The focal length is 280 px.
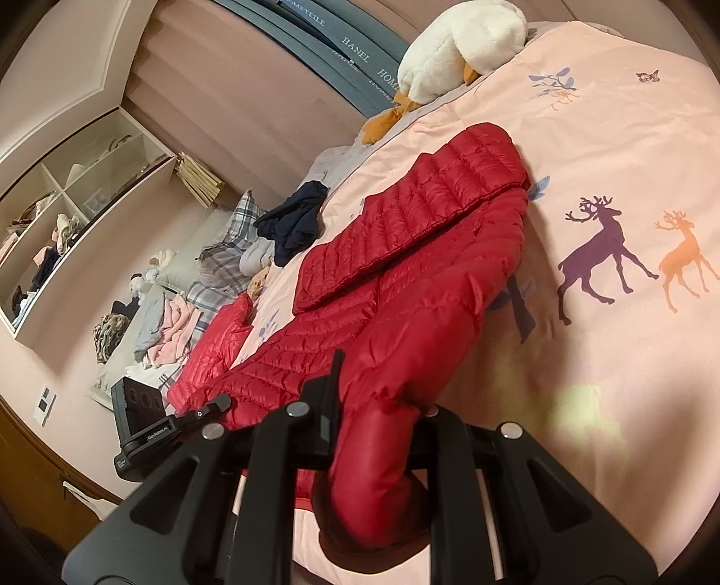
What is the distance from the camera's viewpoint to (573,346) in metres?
0.135

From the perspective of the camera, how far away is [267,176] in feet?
5.216

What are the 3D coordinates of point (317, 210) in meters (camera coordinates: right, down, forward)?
(-0.146, -0.251, 0.871)

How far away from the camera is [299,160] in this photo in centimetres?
149.2

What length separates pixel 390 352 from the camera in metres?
0.090

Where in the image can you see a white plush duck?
(458, 40)

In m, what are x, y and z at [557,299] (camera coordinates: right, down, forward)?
(0.140, 0.009, 0.163)

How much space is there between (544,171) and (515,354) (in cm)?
21.9

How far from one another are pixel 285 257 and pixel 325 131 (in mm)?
848

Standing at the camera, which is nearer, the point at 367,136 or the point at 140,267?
the point at 367,136

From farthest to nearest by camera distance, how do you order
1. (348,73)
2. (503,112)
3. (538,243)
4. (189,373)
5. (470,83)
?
(348,73), (189,373), (470,83), (503,112), (538,243)

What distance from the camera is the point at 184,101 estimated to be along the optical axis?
1195 millimetres

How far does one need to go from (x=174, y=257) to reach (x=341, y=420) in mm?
1720

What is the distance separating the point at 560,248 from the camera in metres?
0.184

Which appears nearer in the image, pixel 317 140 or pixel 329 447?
pixel 329 447

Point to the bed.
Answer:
(630, 157)

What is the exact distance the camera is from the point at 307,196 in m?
0.858

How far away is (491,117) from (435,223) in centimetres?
39.2

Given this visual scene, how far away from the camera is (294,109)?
1.240m
